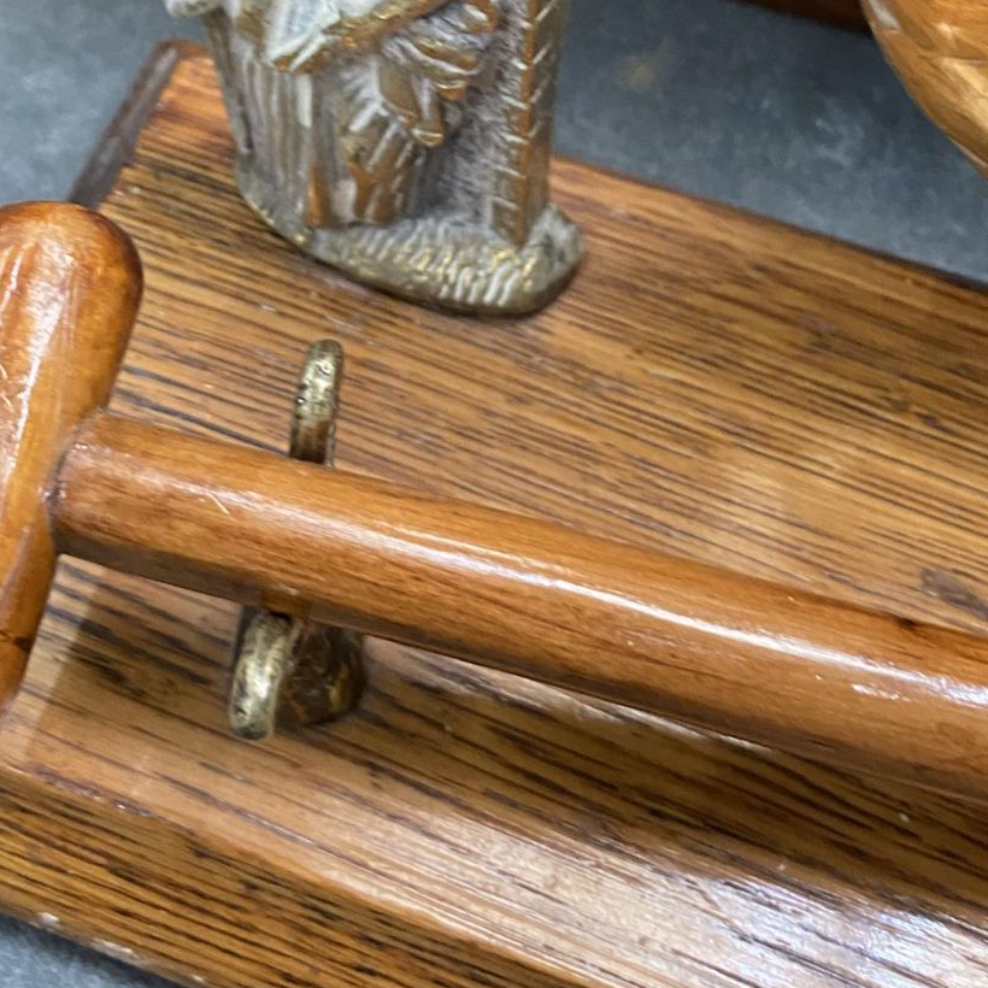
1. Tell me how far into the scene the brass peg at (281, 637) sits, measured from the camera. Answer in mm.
~325 millimeters
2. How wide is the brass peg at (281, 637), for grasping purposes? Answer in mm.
~13 millimeters
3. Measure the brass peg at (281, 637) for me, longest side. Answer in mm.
~41 millimeters
